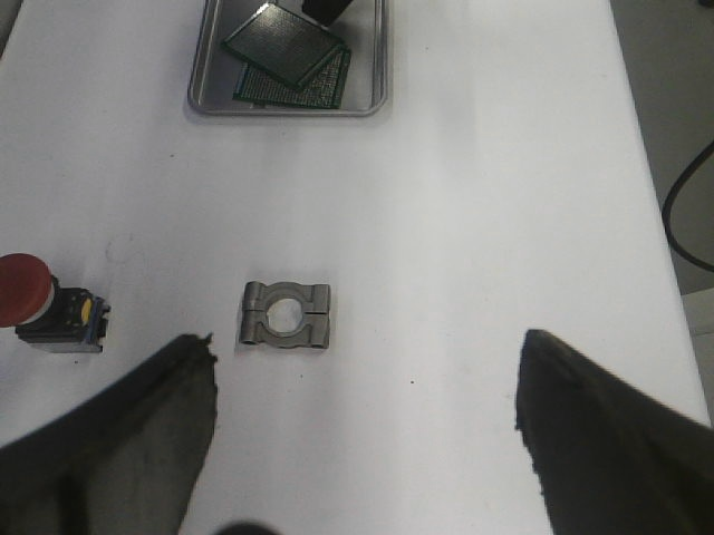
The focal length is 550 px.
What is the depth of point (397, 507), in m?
0.295
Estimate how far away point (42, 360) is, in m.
0.334
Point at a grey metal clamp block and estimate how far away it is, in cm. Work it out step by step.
Position in the image: (287, 315)
Opposite edges: (244, 312), (328, 318)
Apparent span = √((328 − 244)² + (318 − 312)²) = 84 px
Actual span ≈ 5.1 cm
Depth = focal length × actual span / apparent span = 550 × 5.1 / 84 = 33.4 cm
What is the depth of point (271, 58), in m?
0.426
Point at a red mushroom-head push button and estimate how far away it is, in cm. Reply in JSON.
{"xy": [45, 307], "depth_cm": 28.2}
